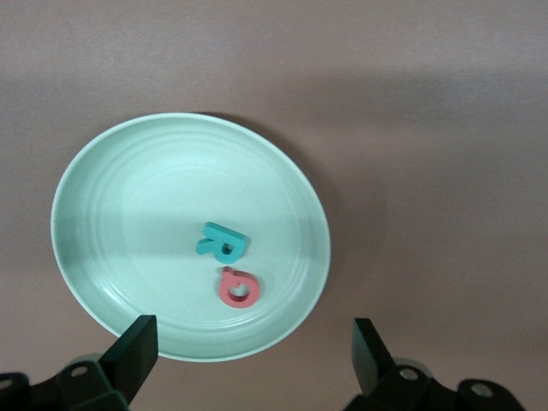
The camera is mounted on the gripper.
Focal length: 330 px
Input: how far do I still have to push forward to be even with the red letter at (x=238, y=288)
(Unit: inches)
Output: Approximately 4.2 in
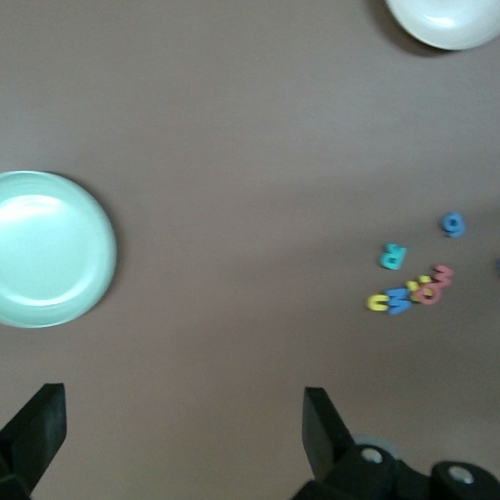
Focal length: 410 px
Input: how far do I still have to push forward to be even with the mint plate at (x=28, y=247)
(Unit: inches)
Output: Approximately 14.2 in
